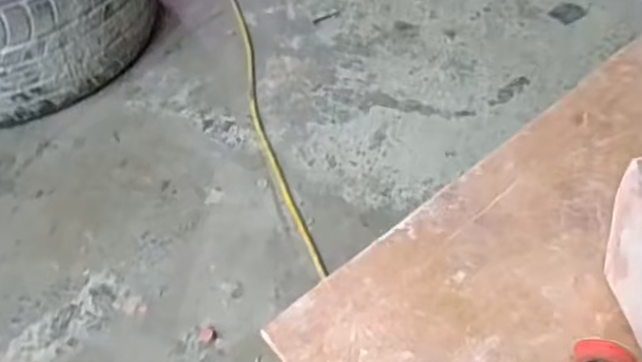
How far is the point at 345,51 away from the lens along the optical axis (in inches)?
51.72

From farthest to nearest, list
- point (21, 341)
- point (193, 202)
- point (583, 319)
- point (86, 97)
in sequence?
point (86, 97), point (193, 202), point (21, 341), point (583, 319)

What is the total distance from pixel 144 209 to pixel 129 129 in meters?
0.20

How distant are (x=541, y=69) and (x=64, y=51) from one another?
0.90 metres

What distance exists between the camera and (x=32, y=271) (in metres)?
1.00

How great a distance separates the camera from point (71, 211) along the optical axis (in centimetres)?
107.0

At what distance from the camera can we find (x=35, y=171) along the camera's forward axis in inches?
44.86

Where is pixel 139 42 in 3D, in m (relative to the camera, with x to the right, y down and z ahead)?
(-0.370, -0.286, 1.311)

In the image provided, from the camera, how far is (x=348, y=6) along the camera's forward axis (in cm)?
141.7

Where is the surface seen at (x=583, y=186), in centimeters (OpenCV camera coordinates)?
(29.6, 0.5, 69.5)

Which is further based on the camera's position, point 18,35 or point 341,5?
point 341,5

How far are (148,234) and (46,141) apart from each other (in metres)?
0.31

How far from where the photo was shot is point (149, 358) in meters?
0.90

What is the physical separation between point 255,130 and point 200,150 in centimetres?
10.5

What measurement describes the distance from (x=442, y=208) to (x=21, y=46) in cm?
80.6

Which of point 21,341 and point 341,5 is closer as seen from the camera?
point 21,341

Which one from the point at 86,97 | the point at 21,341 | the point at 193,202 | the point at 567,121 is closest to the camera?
the point at 567,121

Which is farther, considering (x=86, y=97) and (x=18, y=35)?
(x=86, y=97)

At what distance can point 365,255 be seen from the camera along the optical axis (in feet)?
2.12

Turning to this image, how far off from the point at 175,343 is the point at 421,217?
42.9 cm

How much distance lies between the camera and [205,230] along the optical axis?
1.04 m

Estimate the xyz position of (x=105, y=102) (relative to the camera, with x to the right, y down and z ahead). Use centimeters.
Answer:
(-41.1, -15.2, 123.5)

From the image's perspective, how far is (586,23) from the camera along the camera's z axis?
4.267ft
